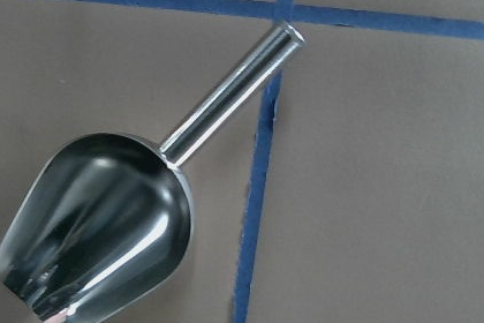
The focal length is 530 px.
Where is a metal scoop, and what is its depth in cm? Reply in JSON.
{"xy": [99, 232], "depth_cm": 32.5}
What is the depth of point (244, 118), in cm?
33.1
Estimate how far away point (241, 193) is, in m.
0.336
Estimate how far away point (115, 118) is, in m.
0.344
